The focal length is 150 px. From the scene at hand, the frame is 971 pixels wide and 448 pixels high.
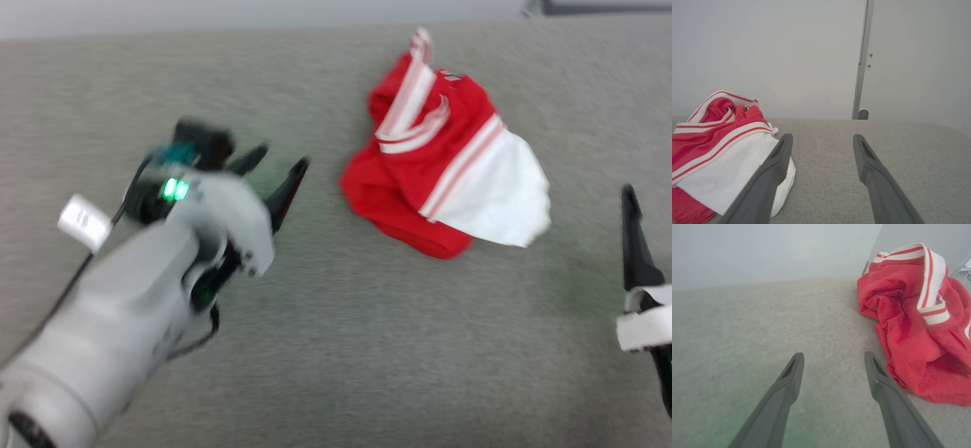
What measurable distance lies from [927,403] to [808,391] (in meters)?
0.133

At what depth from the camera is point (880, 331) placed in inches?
7.94

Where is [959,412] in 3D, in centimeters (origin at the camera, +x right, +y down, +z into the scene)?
(16.0, 9.0, 16.3)

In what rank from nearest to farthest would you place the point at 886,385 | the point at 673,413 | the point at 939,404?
1. the point at 886,385
2. the point at 673,413
3. the point at 939,404

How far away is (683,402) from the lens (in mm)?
132

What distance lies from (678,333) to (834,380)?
6.81 inches

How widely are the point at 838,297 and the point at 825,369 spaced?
0.462 ft

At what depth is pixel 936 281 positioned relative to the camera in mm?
140

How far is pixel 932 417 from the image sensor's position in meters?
0.154

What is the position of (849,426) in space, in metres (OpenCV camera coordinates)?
(0.025, 0.081, 0.138)

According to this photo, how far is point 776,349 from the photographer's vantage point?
0.582ft

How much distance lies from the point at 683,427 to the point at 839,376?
134 millimetres

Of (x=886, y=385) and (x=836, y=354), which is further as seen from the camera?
(x=836, y=354)

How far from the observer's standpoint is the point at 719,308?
20.3cm

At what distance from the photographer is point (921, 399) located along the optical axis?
0.164 m

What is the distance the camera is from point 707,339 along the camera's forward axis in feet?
0.568

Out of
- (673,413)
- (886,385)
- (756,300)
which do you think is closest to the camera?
(886,385)

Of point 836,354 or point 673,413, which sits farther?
point 836,354

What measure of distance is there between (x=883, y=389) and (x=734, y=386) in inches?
5.18

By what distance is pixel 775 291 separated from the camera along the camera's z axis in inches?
9.58

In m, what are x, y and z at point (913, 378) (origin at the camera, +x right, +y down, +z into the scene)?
(0.087, 0.040, 0.138)

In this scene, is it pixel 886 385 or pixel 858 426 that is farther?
pixel 858 426

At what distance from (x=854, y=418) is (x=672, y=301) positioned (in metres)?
0.250
